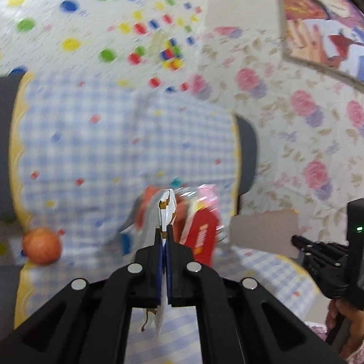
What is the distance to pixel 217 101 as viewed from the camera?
727 millimetres

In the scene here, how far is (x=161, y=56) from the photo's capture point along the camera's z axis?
1.816 ft

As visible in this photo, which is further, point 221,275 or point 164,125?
point 164,125

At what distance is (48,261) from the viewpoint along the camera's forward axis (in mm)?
226

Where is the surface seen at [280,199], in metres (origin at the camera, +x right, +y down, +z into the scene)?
(0.402, 0.066, 0.639)

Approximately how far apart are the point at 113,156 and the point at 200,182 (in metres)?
0.24

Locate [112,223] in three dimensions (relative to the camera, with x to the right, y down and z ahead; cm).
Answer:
(-14.3, 8.7, 34.0)

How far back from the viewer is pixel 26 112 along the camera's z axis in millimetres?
197

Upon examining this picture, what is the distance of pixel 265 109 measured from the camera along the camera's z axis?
0.62m

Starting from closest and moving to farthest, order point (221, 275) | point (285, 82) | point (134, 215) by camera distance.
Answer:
point (221, 275)
point (134, 215)
point (285, 82)

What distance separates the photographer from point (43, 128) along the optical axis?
220 mm

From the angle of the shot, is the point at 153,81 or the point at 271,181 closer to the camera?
the point at 153,81

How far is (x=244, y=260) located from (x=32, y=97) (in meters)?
0.55

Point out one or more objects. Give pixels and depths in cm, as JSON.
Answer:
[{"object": "apple", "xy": [41, 246], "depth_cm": 21.8}, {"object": "white plastic bag", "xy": [167, 207], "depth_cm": 12.9}]

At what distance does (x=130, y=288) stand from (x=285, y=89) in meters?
0.78

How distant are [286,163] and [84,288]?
725mm

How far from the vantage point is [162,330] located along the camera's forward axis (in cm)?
17.0

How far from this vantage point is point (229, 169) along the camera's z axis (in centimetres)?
51.7
